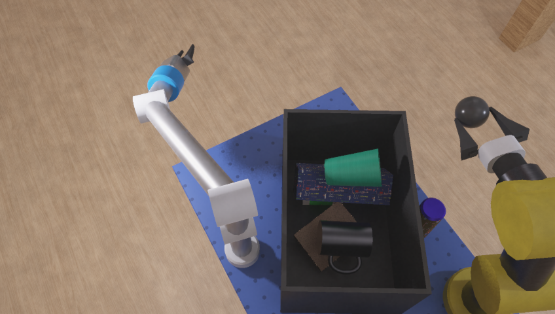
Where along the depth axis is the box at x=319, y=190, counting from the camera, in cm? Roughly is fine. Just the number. 97
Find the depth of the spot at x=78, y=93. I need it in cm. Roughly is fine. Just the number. 201
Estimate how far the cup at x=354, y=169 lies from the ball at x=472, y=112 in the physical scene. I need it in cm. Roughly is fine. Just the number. 26
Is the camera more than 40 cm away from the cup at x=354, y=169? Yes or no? yes
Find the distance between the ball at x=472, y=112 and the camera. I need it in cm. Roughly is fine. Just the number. 90
